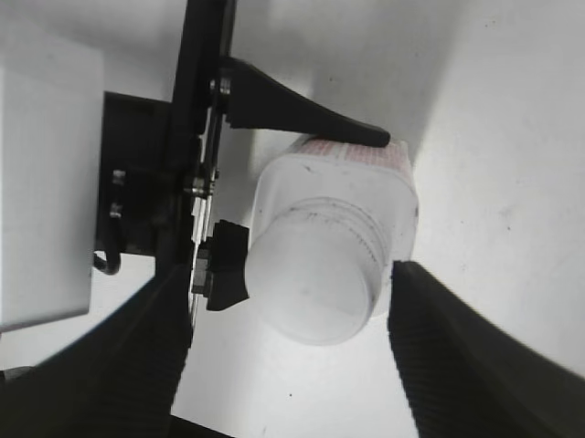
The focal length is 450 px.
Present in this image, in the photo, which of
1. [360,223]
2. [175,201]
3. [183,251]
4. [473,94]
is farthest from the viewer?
[473,94]

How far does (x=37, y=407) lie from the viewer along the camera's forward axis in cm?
6.2

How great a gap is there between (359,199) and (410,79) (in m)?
0.110

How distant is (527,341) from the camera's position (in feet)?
0.822

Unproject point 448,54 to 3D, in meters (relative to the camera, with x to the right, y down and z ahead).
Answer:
(0.074, -0.071, 0.217)

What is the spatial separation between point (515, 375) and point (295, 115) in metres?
0.122

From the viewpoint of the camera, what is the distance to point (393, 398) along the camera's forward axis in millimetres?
284

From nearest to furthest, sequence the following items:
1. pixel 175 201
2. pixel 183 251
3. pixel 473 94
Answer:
pixel 175 201 < pixel 183 251 < pixel 473 94

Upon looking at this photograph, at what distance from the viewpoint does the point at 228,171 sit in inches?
10.34

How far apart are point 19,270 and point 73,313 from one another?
0.019 meters

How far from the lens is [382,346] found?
27.5 centimetres

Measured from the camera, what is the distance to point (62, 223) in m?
0.102

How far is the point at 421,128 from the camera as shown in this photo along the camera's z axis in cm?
23.1

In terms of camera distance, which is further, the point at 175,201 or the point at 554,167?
the point at 554,167

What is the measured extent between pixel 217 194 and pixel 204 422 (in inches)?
6.92

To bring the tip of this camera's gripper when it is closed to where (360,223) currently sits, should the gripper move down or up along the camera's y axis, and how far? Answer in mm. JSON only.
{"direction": "up", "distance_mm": 20}

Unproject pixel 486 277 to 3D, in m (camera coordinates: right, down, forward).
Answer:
(0.104, 0.041, 0.245)

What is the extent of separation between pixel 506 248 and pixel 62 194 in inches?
8.46

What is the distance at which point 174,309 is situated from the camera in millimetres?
105

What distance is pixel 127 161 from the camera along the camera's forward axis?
0.149 metres

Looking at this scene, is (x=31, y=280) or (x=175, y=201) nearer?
(x=31, y=280)

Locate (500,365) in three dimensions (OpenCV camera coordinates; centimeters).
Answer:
(3.3, 2.6, 7.3)

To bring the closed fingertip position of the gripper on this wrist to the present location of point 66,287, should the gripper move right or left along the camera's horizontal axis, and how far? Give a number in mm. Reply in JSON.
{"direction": "left", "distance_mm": 54}

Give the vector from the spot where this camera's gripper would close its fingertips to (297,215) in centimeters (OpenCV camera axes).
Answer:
(0.2, -2.2, 0.8)

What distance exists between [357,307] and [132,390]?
62 mm

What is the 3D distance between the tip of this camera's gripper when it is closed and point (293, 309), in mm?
9

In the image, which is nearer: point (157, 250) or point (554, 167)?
point (157, 250)
